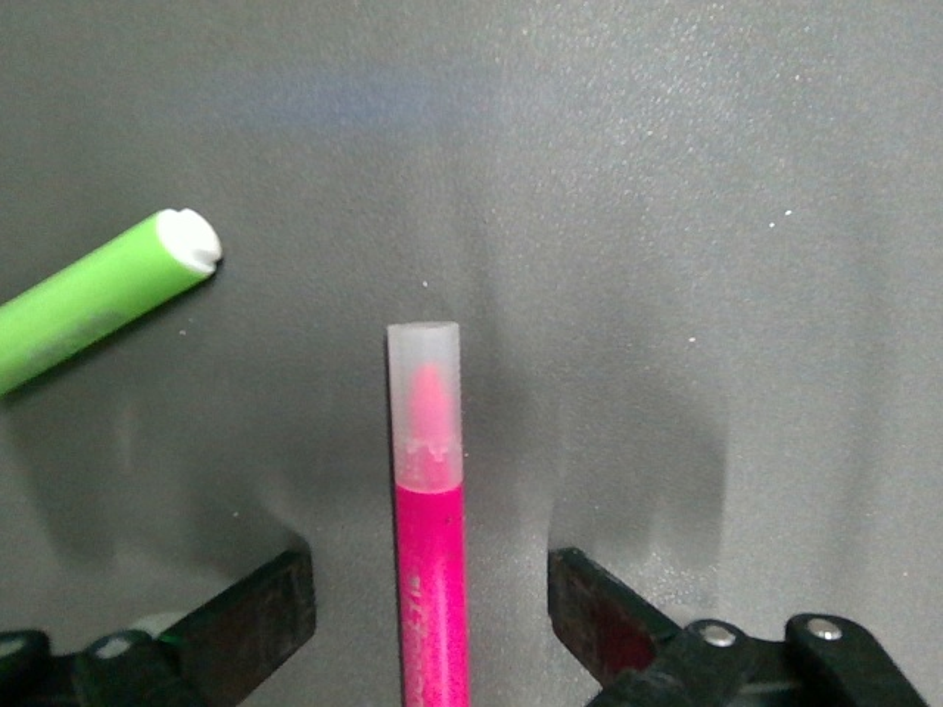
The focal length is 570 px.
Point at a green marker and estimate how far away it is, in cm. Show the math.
Position in the image: (87, 304)
Edge pixels: (77, 261), (117, 330)
Apparent size = sqrt((117 - 77)**2 + (330 - 261)**2) = 80 px
True size ~ 1.6 cm
Distance = focal length * true size / apparent size = 570 * 1.6 / 80 = 11.4 cm
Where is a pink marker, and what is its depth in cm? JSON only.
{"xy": [429, 532], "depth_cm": 12.6}
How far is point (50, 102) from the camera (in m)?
0.121
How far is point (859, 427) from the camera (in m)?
0.129
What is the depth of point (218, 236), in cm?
12.5
